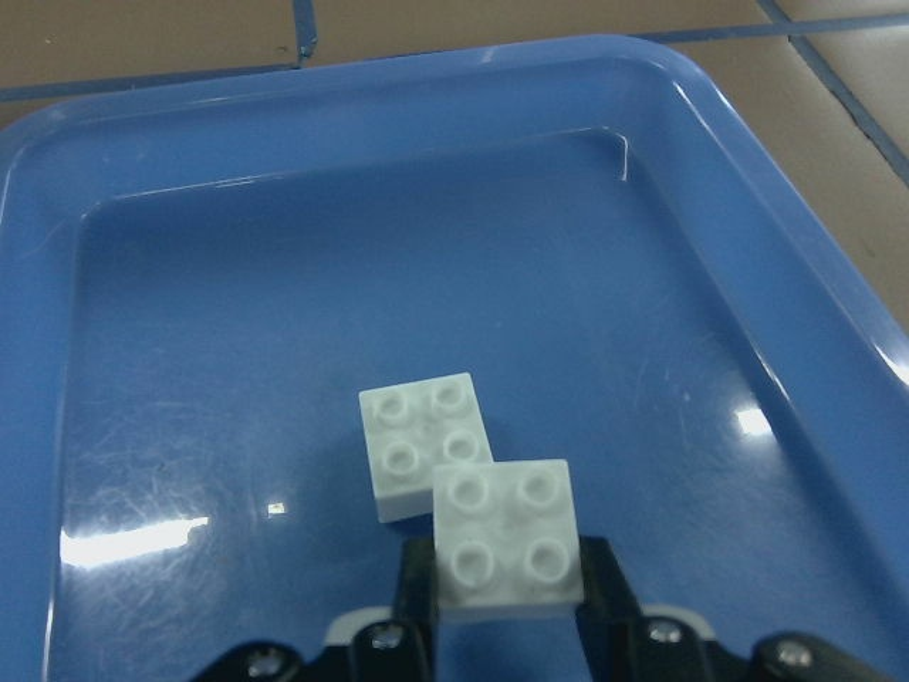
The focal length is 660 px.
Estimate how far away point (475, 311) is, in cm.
22.1
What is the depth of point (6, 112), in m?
0.276
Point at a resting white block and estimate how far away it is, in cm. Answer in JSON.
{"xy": [422, 442], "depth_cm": 17.2}
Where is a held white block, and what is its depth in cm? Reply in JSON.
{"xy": [510, 536], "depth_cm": 14.1}
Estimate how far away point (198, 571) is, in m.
0.171
